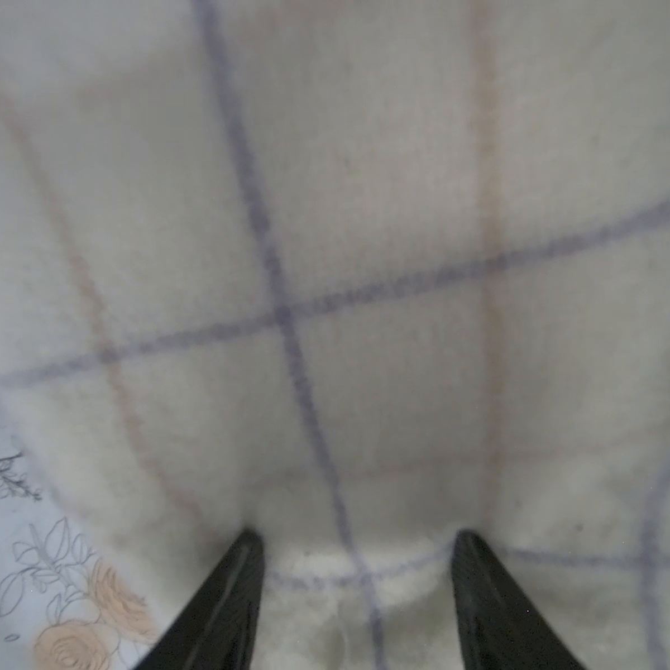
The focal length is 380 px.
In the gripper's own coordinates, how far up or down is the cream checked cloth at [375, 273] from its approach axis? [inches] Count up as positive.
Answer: +2.7
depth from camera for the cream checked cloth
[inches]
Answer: 2.5
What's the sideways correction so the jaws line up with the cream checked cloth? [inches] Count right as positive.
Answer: +0.1
